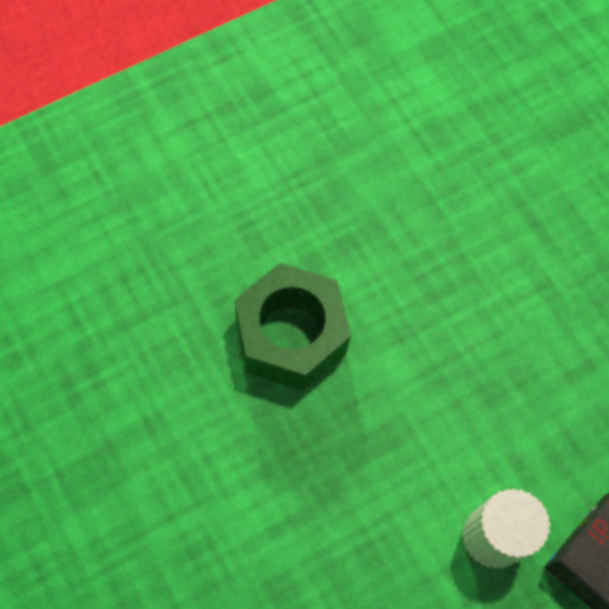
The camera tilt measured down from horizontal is 68°.
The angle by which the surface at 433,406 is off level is 0°.
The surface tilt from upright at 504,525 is 90°.
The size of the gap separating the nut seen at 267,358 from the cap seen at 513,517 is 7.4 cm.
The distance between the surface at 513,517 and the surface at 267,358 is 10.0 cm.
